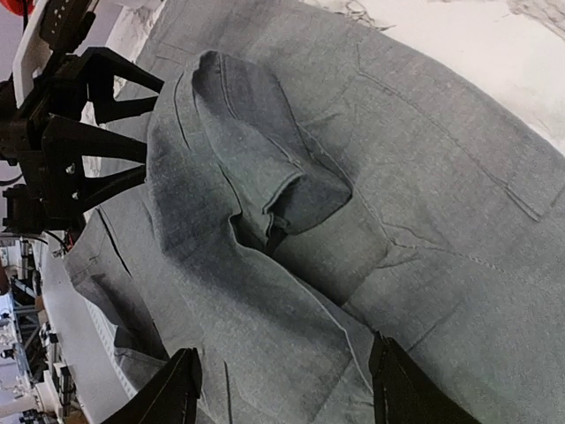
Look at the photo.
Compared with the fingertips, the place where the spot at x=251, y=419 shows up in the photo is lower.
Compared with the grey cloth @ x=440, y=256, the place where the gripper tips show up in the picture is lower.
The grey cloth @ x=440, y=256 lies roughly 10 centimeters from the fingertips.
